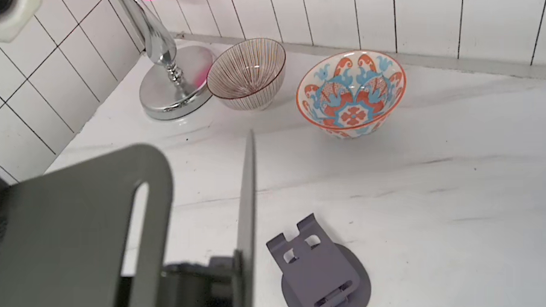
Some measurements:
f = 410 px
the blue-and-orange bowl seen at 349,103 aperture needed: 11 centimetres.
the striped bowl seen at 247,73 depth: 59 centimetres.
